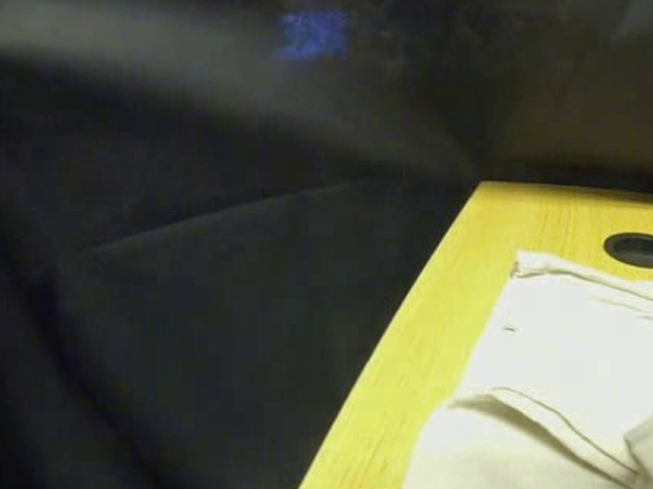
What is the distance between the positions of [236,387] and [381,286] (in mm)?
174

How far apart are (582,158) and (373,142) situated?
0.175m

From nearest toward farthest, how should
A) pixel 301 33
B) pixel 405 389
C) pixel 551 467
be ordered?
1. pixel 551 467
2. pixel 405 389
3. pixel 301 33

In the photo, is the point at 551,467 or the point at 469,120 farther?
the point at 469,120

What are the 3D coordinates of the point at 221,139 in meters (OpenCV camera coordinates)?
(-0.092, -0.101, 0.411)

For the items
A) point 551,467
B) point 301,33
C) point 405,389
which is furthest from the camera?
point 301,33

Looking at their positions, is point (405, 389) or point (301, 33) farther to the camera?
point (301, 33)

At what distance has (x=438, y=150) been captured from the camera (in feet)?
1.382

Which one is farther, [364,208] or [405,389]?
[364,208]

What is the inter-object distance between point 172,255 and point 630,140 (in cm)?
39.3

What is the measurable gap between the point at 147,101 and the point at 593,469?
0.417 m

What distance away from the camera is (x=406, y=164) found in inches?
16.89

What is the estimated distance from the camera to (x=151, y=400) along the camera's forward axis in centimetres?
44.3

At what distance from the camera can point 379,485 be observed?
0.165 meters

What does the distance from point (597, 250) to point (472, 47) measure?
0.203m

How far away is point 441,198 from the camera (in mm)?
444

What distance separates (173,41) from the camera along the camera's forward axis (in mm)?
374

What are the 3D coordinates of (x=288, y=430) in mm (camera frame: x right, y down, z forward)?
(-46, 204, 477)

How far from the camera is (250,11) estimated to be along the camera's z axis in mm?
368

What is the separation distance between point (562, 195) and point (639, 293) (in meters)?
0.191

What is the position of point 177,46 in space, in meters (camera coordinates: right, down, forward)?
(-0.136, -0.187, 0.375)

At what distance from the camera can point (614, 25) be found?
29.9 cm

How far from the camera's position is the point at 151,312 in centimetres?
43.6
